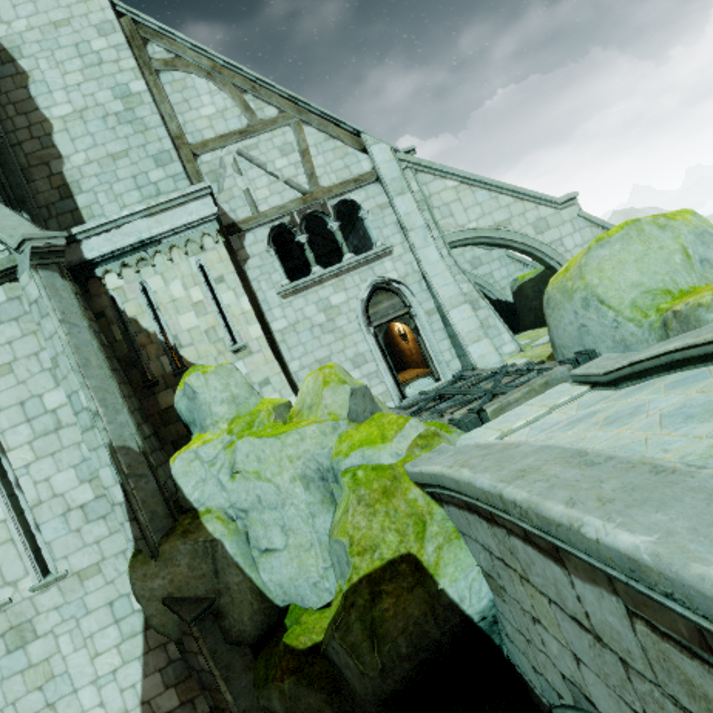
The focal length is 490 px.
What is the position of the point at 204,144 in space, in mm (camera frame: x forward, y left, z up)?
(13072, 4079, 5730)

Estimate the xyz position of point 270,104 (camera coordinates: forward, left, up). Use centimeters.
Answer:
(1343, 237, 704)

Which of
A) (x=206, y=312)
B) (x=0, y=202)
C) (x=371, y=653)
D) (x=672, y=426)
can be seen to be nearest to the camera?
(x=672, y=426)

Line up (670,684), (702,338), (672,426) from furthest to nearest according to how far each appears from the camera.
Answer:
(702,338) > (672,426) > (670,684)

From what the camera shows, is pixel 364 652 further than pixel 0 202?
No

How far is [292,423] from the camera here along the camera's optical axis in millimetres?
8684

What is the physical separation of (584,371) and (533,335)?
9092 mm

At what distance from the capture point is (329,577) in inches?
284

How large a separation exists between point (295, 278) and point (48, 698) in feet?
68.5

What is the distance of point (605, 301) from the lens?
860 cm

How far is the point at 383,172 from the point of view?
13.7 metres

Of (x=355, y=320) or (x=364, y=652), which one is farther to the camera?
(x=355, y=320)

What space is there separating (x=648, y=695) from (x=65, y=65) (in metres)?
15.7

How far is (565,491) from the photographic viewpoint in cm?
298

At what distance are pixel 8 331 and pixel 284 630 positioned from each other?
21.7 ft

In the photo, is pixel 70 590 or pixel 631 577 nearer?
pixel 631 577

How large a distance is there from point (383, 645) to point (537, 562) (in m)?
2.55

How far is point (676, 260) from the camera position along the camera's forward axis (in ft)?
26.9

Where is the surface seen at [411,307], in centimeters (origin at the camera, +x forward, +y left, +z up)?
(1401, -157, 141)

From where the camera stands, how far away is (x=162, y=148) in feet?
40.5

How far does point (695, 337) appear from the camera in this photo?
5.47 metres

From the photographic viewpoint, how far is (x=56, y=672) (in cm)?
827

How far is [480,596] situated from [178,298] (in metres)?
9.37
